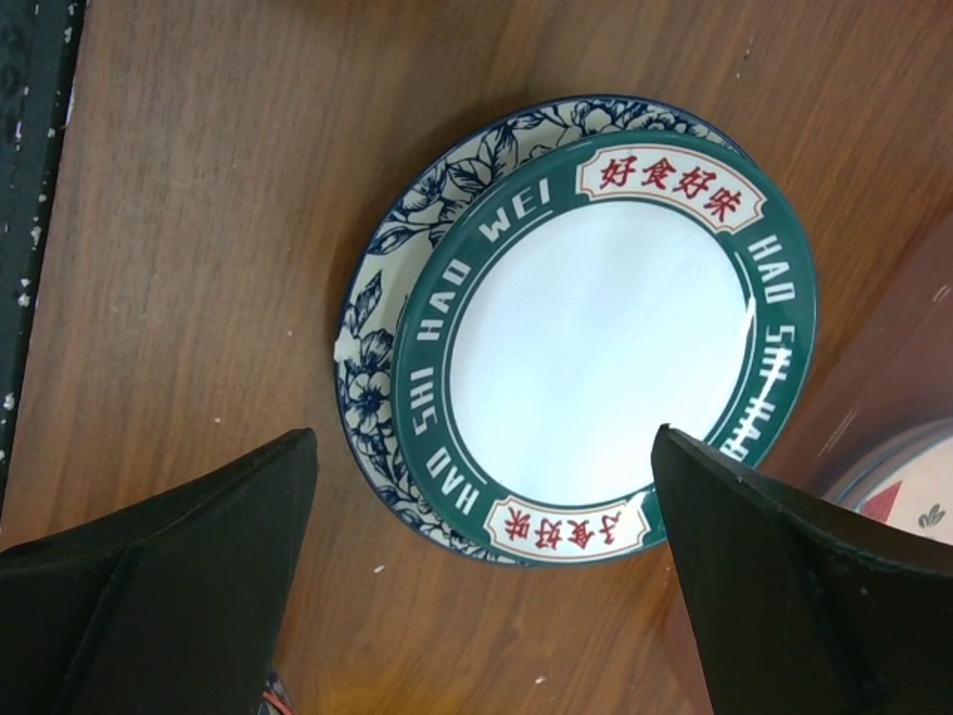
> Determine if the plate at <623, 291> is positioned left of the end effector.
No.
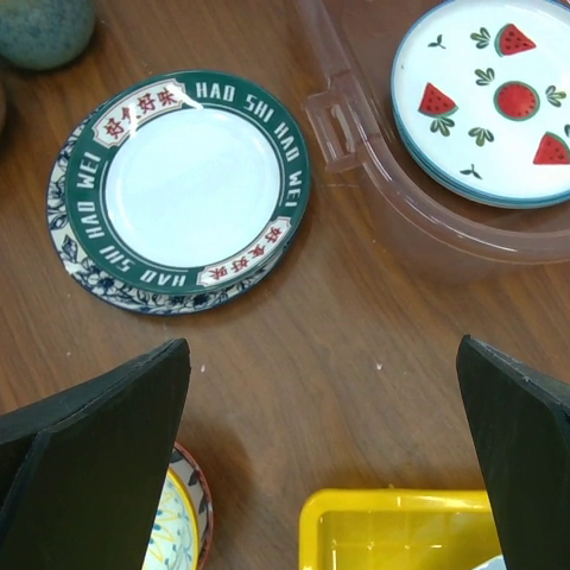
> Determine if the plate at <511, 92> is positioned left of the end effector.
No.
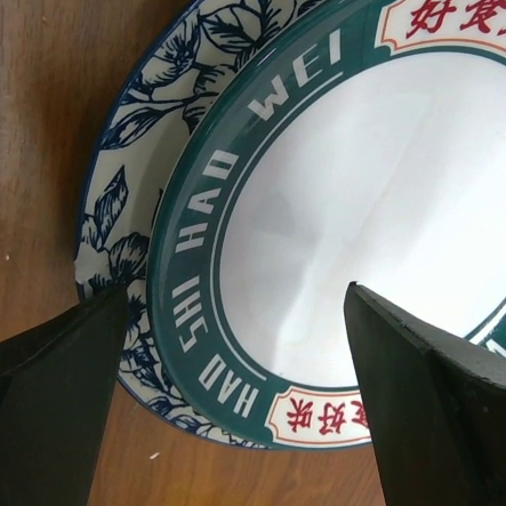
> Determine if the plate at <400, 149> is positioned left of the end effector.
No.
